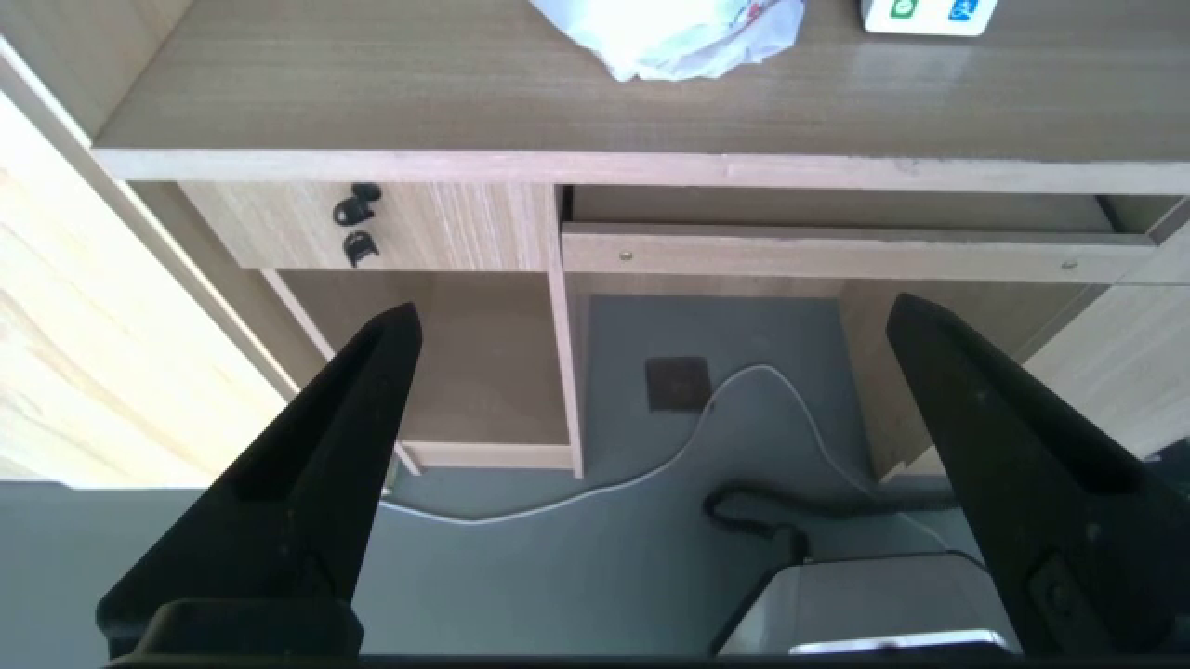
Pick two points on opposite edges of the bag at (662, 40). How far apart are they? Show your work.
True size: about 15.8 cm
Edges: (577, 40), (794, 40)
Size in pixels = 794 - 577 = 217 px
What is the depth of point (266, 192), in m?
0.44
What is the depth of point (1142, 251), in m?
0.48
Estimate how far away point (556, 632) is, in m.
0.83
